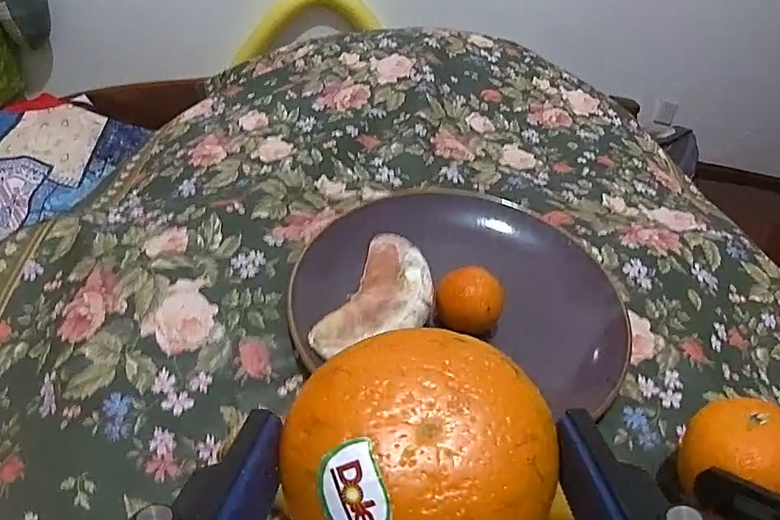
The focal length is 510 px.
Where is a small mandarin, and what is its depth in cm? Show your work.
Position in the image: (469, 297)
Endpoints: (436, 288), (502, 310)
Apparent span = sqrt((502 - 436)**2 + (310 - 288)**2) = 70 px
Actual span ~ 3.8 cm
Depth = focal length * actual span / apparent span = 510 * 3.8 / 70 = 27.7 cm
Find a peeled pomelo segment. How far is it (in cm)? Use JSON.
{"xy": [375, 288], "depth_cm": 27.8}
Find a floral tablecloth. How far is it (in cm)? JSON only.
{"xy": [108, 284], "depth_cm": 26.4}
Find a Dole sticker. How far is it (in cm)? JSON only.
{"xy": [355, 494], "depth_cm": 9.1}
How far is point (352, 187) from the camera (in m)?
0.421
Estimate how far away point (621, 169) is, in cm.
52.3
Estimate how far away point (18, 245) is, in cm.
29.9
